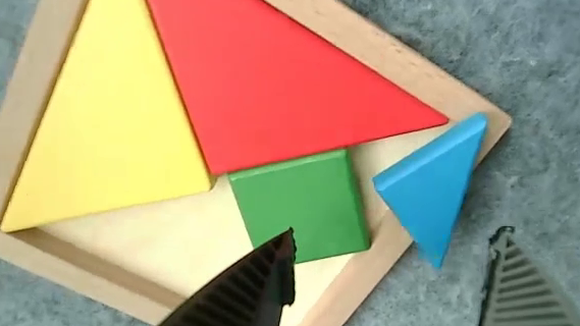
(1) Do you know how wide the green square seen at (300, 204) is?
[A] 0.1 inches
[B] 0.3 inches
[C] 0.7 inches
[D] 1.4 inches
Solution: [D] 1.4 inches
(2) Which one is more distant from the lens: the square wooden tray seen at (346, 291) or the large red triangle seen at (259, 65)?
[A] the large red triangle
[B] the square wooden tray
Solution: [B] the square wooden tray
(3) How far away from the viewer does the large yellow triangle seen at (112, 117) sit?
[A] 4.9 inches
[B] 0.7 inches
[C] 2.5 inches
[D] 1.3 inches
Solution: [A] 4.9 inches
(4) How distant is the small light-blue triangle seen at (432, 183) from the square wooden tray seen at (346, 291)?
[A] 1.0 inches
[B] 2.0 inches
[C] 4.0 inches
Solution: [B] 2.0 inches
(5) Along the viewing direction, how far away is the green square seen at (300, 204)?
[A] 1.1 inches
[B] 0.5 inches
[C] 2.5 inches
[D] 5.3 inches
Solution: [D] 5.3 inches
